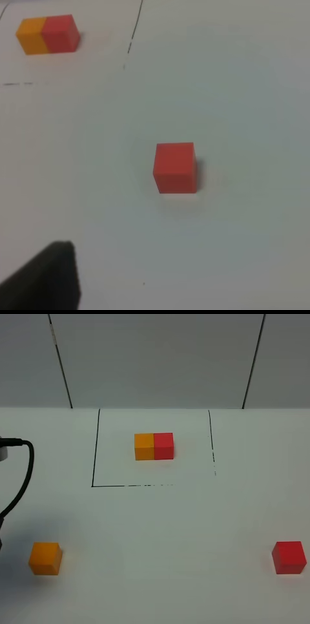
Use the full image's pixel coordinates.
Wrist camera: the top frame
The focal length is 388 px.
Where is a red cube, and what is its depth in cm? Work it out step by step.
Position in the image: (176, 167)
Edges: (174, 142), (176, 193)
Size in pixels = √((176 - 174)² + (193 - 142)²) = 51 px
Real size ≈ 5.4 cm
Depth = focal length × real size / size in pixels = 388 × 5.4 / 51 = 41.1 cm
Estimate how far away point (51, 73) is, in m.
0.584
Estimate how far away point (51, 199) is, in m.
0.437
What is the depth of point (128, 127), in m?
0.494
